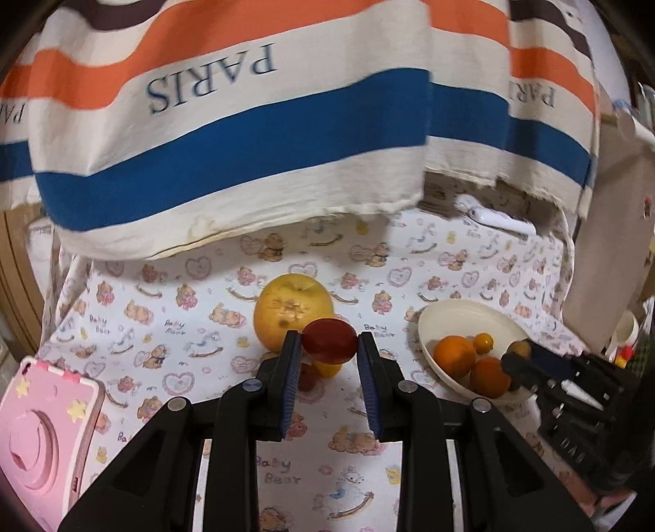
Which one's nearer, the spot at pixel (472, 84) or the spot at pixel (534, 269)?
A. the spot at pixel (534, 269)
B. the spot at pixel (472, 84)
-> B
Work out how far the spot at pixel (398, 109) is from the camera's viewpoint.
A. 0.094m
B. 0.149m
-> B
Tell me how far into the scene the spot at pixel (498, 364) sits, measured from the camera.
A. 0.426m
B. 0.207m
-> B
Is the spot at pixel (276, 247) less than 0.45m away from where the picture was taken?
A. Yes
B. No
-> A
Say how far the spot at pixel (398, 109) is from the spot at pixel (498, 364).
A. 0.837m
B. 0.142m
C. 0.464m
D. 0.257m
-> D
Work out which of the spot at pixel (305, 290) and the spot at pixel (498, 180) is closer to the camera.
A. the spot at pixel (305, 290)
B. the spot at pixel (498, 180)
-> A
